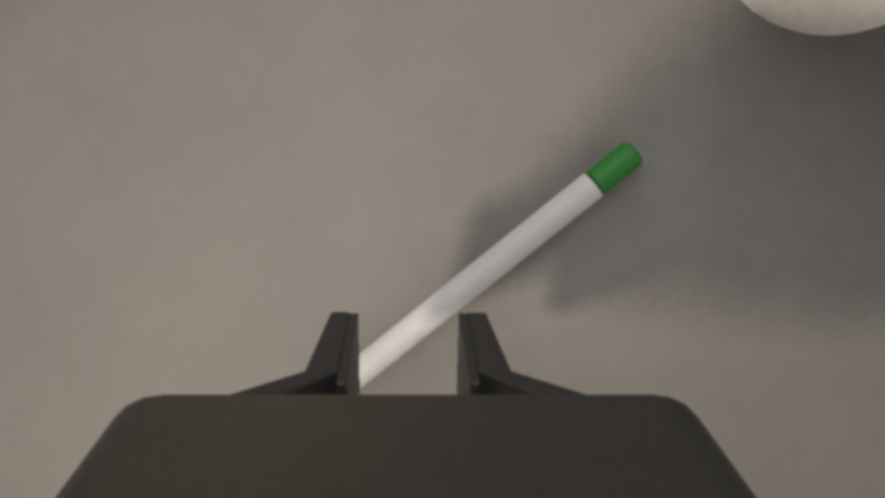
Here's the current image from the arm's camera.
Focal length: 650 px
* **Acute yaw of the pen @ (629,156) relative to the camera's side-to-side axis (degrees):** 39°
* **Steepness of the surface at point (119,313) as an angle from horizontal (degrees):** 0°
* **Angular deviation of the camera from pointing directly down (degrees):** 7°
